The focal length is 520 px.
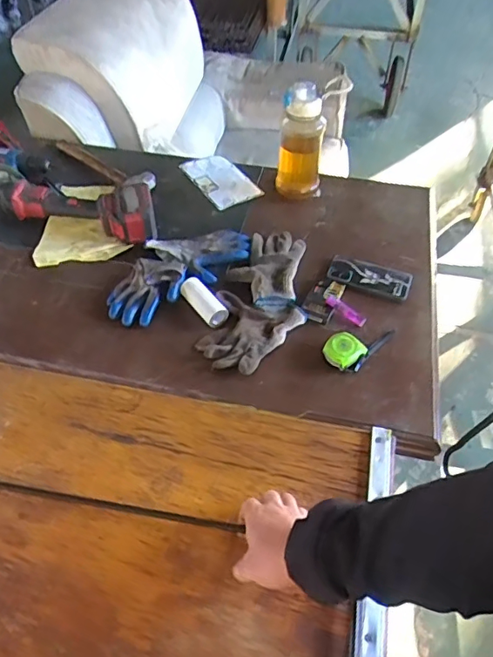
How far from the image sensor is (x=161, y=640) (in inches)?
24.36

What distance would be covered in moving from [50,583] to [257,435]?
0.338m

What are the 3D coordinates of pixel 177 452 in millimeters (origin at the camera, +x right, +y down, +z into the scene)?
(-104, 186, 776)

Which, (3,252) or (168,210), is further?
(168,210)

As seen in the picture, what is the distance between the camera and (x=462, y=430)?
1.662 m

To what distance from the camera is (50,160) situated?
1234 millimetres

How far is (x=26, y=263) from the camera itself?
104.5cm

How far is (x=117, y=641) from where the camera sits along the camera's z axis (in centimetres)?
61.7

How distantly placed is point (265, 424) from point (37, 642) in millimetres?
403

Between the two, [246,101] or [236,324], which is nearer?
[236,324]

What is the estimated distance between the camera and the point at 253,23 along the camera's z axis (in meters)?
2.296

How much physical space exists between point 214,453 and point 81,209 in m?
0.621

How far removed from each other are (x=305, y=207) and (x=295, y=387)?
0.492 metres

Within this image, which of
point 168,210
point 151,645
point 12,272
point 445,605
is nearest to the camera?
point 445,605

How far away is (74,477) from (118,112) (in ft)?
3.566

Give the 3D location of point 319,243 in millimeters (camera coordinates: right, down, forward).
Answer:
(148, -173, 1055)

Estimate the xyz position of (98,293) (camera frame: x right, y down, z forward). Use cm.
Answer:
(-27.8, -6.6, 97.5)

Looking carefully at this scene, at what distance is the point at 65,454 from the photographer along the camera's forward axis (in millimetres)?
772

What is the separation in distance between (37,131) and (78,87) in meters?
0.165

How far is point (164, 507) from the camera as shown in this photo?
71.4cm

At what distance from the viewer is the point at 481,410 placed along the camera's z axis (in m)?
1.662

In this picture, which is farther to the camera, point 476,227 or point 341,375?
point 476,227

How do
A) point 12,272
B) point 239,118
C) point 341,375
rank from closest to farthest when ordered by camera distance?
point 341,375
point 12,272
point 239,118
